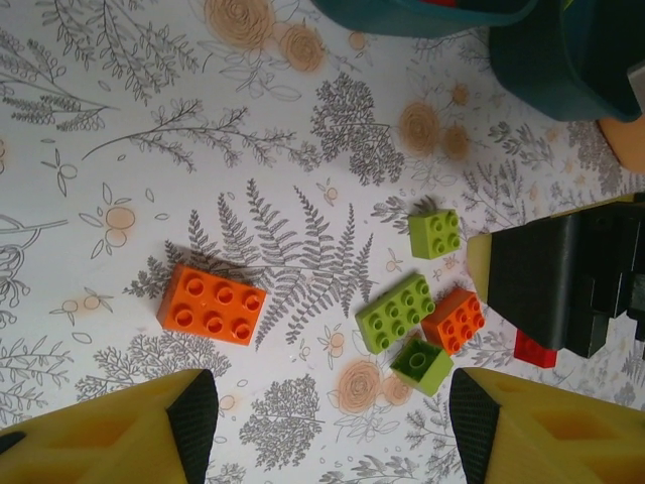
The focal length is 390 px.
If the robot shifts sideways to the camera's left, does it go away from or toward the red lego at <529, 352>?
away from
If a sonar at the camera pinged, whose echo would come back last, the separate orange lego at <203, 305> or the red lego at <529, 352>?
the red lego
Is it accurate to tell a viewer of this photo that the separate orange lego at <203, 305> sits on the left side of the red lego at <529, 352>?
yes
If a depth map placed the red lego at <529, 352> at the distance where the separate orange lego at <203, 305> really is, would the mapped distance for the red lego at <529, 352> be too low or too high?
too low
